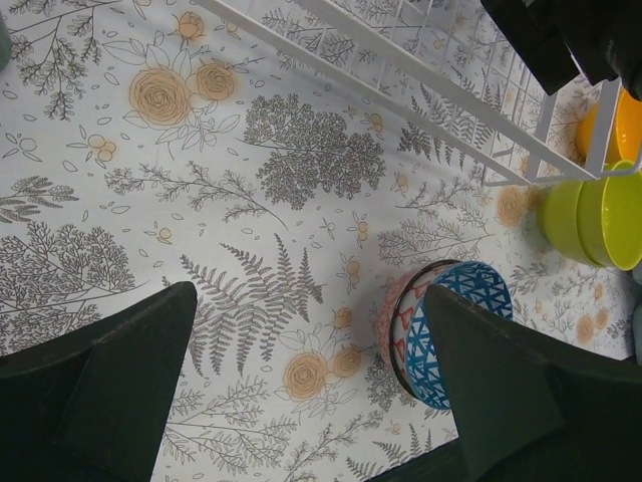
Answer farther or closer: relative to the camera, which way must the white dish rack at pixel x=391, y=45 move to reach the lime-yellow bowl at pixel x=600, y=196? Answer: farther
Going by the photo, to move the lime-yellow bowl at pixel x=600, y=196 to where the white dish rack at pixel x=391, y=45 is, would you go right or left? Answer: left
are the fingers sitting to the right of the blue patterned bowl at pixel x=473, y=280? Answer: No.
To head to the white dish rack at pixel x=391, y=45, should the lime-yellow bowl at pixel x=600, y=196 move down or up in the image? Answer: up
